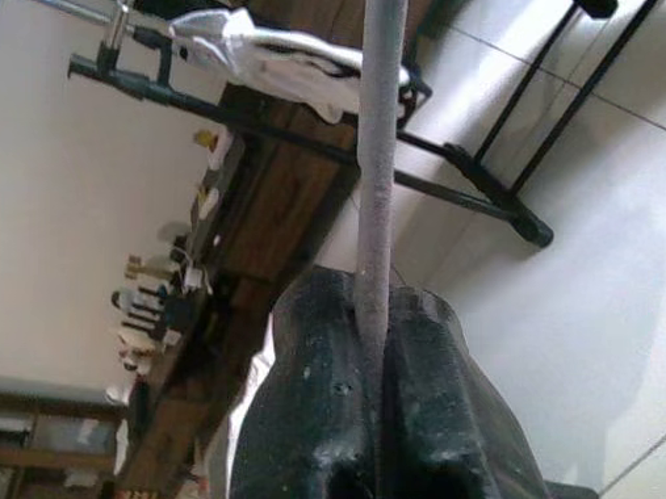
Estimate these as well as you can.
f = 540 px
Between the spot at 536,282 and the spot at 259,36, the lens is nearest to the spot at 259,36.
